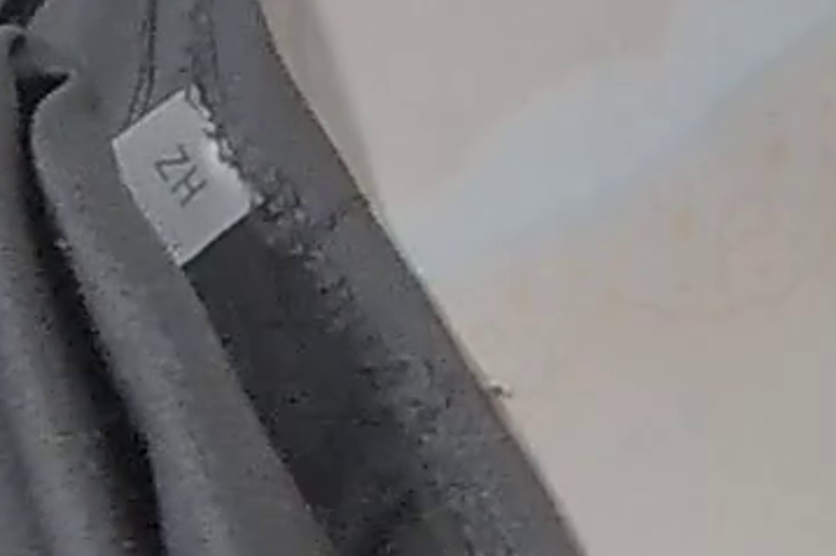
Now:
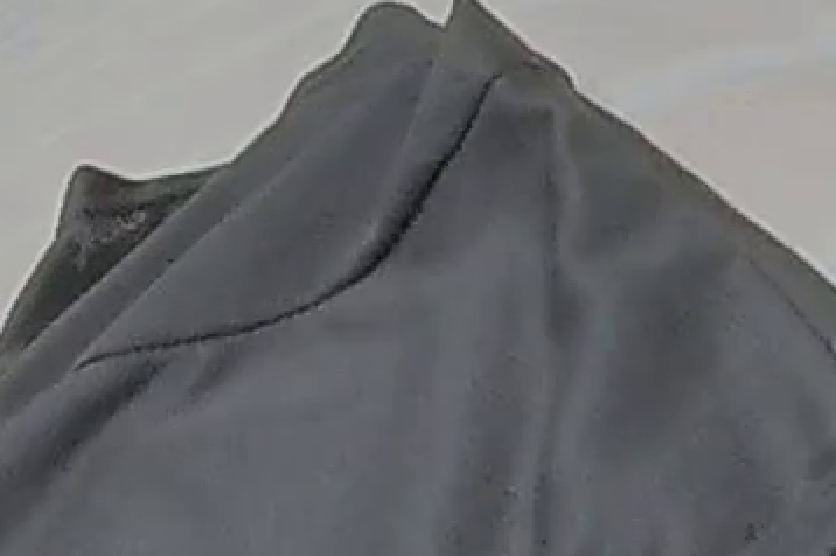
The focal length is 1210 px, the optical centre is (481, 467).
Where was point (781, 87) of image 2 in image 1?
out of view
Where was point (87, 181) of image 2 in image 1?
out of view
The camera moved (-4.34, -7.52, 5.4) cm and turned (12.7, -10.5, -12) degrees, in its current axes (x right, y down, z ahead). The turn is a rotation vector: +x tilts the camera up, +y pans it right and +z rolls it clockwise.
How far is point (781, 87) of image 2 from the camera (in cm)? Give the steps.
In image 1: out of view, so can't triangulate
Depth by eye ≈ 22.8 cm
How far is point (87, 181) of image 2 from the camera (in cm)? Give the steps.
In image 1: out of view, so can't triangulate
Depth by eye ≈ 31.5 cm
